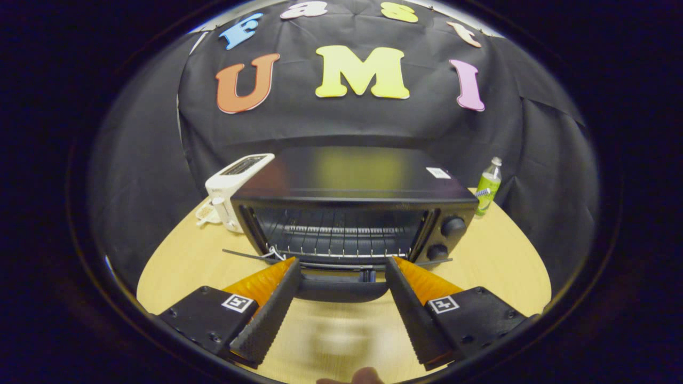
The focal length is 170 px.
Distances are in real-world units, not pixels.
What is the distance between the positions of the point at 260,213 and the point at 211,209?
339mm

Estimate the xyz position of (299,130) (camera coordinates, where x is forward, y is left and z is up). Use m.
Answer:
(0.559, 0.169, 0.265)

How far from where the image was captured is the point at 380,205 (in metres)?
0.180

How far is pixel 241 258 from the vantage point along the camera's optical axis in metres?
0.289

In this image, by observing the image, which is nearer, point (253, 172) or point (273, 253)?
point (273, 253)

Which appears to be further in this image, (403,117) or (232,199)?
(403,117)

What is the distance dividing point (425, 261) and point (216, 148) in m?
0.844

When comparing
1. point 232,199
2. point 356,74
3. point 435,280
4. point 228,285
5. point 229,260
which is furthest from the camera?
point 356,74

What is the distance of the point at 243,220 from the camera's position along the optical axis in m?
0.199

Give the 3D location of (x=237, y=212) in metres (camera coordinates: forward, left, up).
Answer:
(0.192, 0.143, -0.026)

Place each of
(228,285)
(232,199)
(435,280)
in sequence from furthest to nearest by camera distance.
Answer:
(228,285) > (232,199) > (435,280)

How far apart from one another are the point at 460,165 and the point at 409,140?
288mm

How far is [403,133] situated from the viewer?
56.8 cm

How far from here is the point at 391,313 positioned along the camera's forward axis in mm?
199

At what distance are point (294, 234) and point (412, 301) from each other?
10.97 inches

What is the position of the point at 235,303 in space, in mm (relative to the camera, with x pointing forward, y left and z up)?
(56, 58, -65)

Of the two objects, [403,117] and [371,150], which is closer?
[371,150]

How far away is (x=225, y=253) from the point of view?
0.294 m

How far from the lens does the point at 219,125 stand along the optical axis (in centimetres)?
51.4

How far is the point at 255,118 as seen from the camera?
52.5 cm

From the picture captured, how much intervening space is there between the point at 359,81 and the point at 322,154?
0.425 metres

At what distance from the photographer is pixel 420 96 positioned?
1.647 ft

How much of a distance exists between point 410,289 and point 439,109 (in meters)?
0.704
